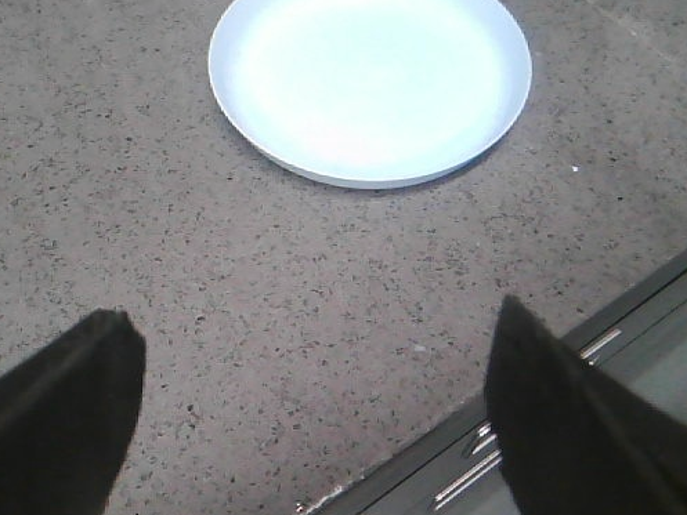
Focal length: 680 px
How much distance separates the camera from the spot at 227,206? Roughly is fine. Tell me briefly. Roughly 0.35 m.
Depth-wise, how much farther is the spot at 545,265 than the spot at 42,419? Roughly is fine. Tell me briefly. About 0.25 m.
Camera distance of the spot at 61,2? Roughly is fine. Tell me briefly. Depth: 0.43 m.
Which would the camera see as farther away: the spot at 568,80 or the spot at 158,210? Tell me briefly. The spot at 568,80 is deeper.
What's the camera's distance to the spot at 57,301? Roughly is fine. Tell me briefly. It's roughly 0.32 m from the lens.
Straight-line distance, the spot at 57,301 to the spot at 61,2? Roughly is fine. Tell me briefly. 0.22 m
